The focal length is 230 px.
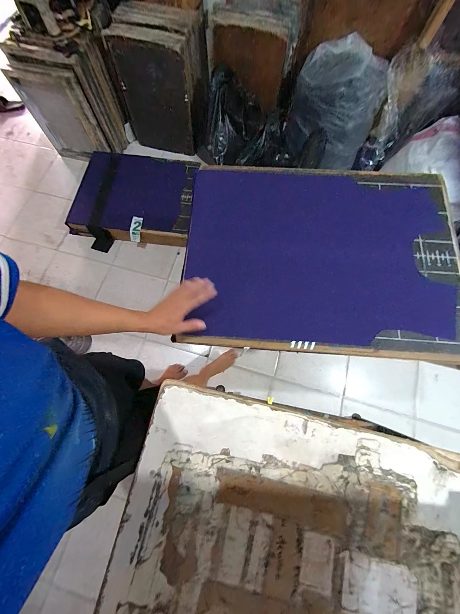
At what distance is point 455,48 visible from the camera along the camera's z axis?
1177 millimetres

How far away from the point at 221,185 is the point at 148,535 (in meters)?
0.970

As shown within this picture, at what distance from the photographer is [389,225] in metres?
0.712

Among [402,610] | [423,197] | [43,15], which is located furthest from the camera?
[43,15]

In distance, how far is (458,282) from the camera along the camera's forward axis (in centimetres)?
63.6

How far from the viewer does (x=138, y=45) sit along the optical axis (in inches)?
53.65

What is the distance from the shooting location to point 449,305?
64.0 centimetres

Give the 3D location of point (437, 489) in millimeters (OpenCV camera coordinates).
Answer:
(476, 418, 517)

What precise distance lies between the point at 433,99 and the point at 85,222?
2211mm

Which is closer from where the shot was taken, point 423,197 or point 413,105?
point 423,197

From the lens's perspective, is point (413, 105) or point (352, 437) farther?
point (413, 105)

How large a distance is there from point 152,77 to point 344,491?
2.316m

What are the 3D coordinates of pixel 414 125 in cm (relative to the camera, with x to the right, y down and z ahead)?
(112.6, -111.0, 138.1)

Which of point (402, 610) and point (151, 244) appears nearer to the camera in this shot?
point (402, 610)

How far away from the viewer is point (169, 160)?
1671 mm

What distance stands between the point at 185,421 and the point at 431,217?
933mm

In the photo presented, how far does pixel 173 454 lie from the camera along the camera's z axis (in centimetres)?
54.0

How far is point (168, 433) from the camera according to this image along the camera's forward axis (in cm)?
55.2

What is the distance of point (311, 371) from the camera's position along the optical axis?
137.6cm

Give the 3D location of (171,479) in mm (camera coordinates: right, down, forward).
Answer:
(-138, 404, 530)

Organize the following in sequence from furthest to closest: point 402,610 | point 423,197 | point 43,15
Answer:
point 43,15, point 423,197, point 402,610

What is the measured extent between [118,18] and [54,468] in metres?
2.227

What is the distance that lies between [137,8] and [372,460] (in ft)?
7.843
